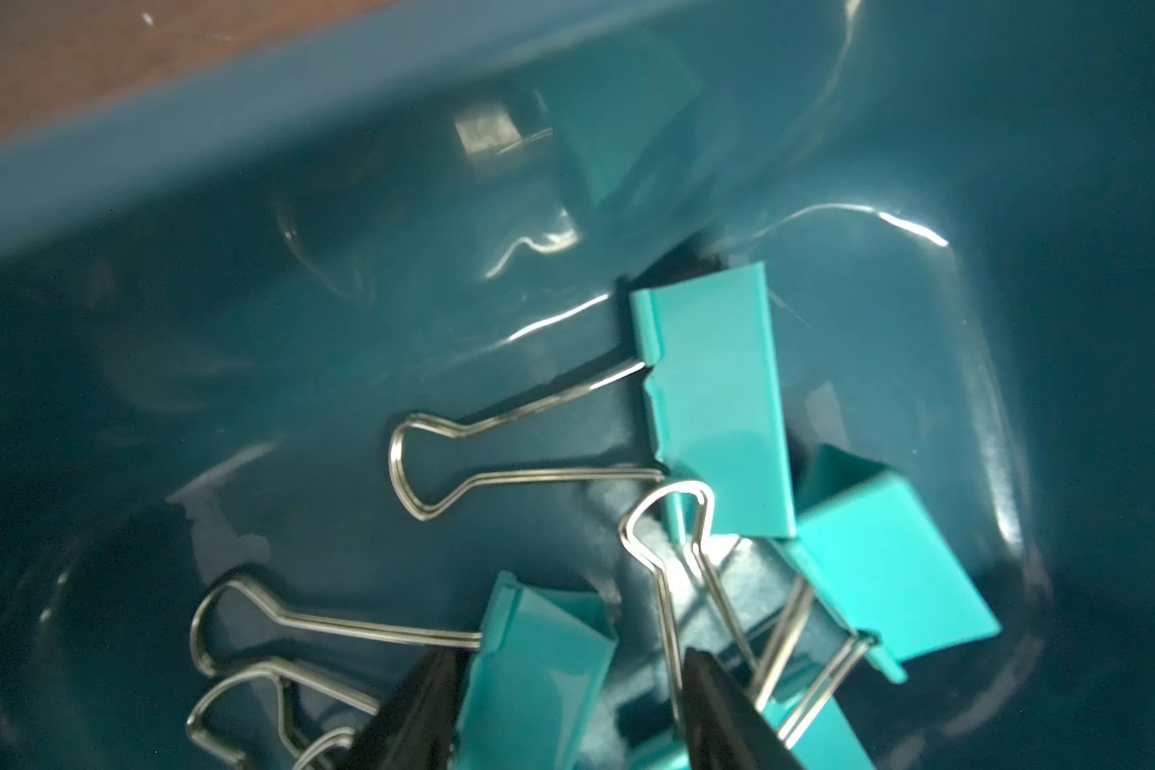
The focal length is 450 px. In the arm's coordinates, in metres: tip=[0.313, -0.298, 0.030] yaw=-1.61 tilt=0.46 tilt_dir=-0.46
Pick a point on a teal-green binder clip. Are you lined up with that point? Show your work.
Teal-green binder clip: pixel (538, 669)
Where the gripper would land: (563, 652)
Error right in the picture ≈ -0.007 m
Error up in the picture ≈ 0.004 m
Picture right, in the arm's axes = (cos(yaw), sin(yaw)) = (cos(-1.61), sin(-1.61)) = (-0.039, -0.999)
Picture up, in the arm's axes = (-sin(yaw), cos(yaw)) = (0.999, -0.039)
Move = error right * picture right + error up * picture up = -0.007 * (-0.039, -0.999) + 0.004 * (0.999, -0.039) = (0.004, 0.007) m
Target = tip + move = (0.313, -0.298) + (0.004, 0.007) = (0.317, -0.291) m
Length of the move = sqrt(0.004^2 + 0.007^2) = 0.008 m
Lined up (within 0.02 m)? 0.008 < 0.02, so yes
